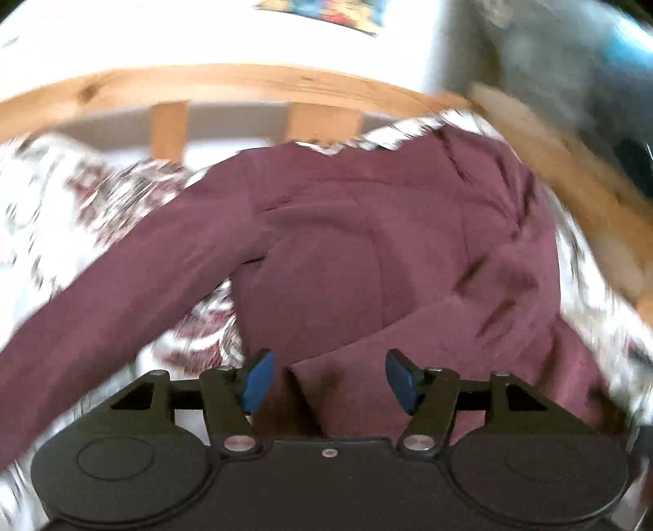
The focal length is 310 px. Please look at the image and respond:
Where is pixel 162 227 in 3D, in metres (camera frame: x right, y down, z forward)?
(-0.159, -0.051, 0.256)

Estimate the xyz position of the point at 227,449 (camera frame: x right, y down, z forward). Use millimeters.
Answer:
(-22, 37, 56)

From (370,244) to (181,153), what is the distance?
26.9cm

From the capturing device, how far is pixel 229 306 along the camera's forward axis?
23.0 cm

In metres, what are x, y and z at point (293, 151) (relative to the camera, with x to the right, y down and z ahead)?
(-0.048, -0.172, 0.379)

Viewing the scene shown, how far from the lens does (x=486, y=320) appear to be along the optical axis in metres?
0.265

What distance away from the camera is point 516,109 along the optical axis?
17.40 inches

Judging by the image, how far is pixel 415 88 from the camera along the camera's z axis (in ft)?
1.653

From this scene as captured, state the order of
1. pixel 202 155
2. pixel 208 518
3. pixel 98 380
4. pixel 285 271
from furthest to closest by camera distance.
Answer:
1. pixel 202 155
2. pixel 285 271
3. pixel 98 380
4. pixel 208 518

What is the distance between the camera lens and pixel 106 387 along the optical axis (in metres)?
0.165

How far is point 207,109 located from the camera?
13.22 inches

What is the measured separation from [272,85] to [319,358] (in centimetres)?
34.5

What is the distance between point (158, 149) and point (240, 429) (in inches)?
15.19

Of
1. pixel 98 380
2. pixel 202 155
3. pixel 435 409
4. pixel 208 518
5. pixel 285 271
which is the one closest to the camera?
pixel 208 518

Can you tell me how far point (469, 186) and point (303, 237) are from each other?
0.239m

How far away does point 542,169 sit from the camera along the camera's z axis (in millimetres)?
420

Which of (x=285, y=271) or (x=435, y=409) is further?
(x=285, y=271)

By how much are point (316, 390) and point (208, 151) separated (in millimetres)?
351

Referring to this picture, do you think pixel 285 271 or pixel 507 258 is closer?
pixel 285 271

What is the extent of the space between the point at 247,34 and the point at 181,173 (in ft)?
0.766

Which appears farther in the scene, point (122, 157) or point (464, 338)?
point (122, 157)

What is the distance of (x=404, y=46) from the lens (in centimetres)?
43.3

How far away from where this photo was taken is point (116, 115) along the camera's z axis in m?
0.273
